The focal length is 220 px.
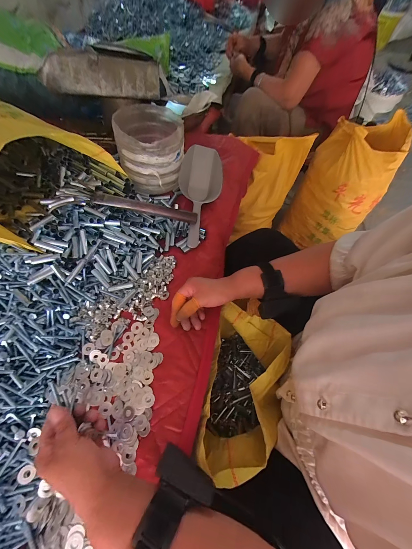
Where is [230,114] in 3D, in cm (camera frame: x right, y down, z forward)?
(11.8, -78.3, 110.2)

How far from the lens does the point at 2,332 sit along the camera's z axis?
1.226ft

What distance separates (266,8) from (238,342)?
5.083ft

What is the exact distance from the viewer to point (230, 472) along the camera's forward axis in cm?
31.7

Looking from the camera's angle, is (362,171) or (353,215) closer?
(362,171)

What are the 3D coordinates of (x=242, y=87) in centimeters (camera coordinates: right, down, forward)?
(15.4, -80.5, 97.1)

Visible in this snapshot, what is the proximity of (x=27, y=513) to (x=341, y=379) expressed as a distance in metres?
0.45

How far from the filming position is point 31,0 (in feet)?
2.61

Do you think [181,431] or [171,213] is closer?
[181,431]

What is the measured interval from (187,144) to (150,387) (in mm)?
698

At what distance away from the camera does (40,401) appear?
344 millimetres

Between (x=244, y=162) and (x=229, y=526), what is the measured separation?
0.81m

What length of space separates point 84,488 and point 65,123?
3.050 feet

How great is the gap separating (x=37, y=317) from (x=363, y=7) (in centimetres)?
126.2

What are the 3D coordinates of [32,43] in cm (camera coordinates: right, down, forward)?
(-47.9, -63.3, 61.3)

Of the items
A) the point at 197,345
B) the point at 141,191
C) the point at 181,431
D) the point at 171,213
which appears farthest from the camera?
the point at 141,191

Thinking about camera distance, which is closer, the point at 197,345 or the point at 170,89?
the point at 197,345

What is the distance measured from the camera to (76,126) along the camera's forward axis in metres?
0.73

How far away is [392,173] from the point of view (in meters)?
0.70

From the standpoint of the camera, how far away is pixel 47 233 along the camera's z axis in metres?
0.42

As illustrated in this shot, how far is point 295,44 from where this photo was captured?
2.510ft

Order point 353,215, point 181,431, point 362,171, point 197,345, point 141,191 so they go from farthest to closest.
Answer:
1. point 353,215
2. point 362,171
3. point 141,191
4. point 197,345
5. point 181,431

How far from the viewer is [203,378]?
386 mm
